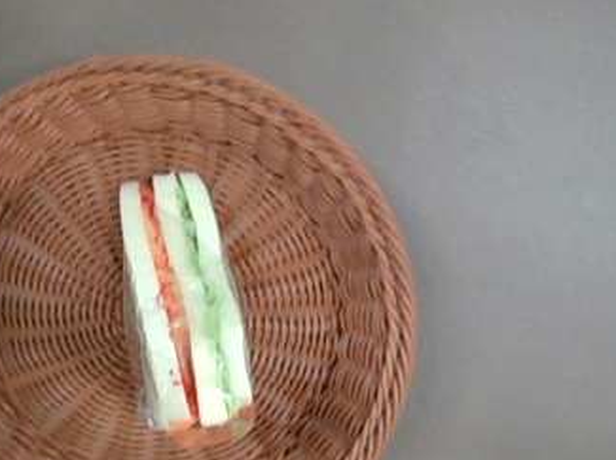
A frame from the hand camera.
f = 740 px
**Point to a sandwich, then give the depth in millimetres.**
(184, 309), 355mm

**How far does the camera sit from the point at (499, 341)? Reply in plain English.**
About 462mm.

